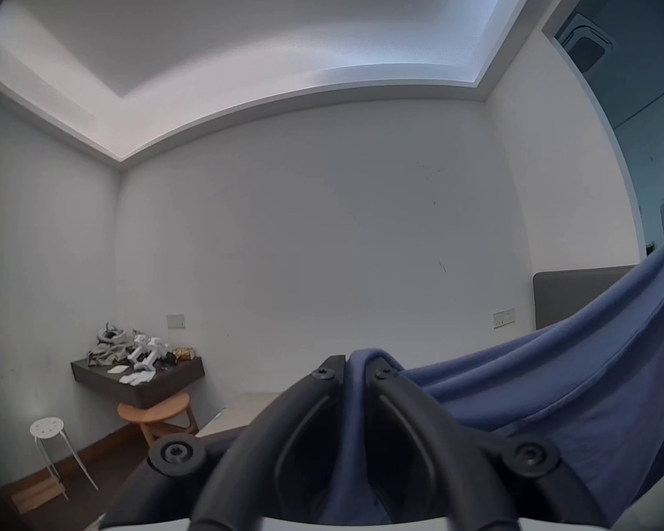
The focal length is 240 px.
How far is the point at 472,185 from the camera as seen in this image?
1.30 meters

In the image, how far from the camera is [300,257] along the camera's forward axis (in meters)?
1.38

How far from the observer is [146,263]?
59.52 inches

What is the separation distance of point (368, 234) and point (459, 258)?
565 millimetres

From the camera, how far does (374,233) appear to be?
134.8 centimetres

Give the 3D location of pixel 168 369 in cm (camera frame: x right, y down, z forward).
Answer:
(-97.7, 61.8, 112.7)

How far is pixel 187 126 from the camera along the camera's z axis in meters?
1.38

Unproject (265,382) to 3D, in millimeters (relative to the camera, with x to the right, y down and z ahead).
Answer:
(-429, 736, 1366)

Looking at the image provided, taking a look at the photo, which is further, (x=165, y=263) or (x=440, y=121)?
(x=165, y=263)

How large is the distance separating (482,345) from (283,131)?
75.29 inches

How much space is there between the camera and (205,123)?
1376 mm

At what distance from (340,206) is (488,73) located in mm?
1402

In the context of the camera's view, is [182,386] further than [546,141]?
Yes

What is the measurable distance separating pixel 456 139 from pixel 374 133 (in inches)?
22.51

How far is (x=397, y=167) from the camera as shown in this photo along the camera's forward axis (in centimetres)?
135.5

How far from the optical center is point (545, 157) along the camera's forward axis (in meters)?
0.91

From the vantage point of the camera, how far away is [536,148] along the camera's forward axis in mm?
958

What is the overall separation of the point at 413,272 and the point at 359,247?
34.4cm

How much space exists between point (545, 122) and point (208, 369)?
2.62 m

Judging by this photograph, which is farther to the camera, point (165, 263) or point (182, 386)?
point (165, 263)

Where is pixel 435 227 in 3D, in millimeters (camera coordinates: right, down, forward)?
(609, -226, 1312)
